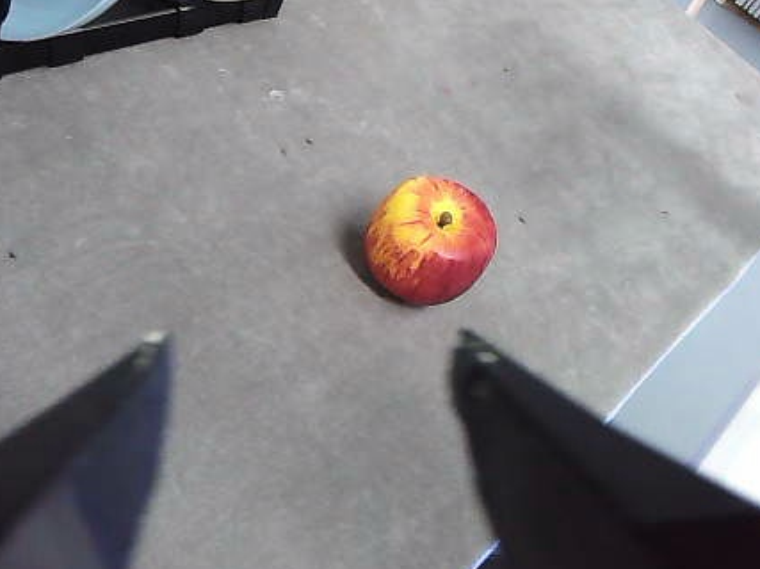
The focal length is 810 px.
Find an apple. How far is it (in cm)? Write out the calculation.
Position in the image: (433, 235)
Edges: (384, 286), (475, 195)
Size in the image = sqrt((475 - 384)**2 + (286 - 195)**2) = 129 px
Physical size ~ 7.4 cm
Depth = focal length * physical size / size in the image = 810 * 7.4 / 129 = 46.5 cm
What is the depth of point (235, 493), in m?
0.370
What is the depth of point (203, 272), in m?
0.442
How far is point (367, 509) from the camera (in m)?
0.390
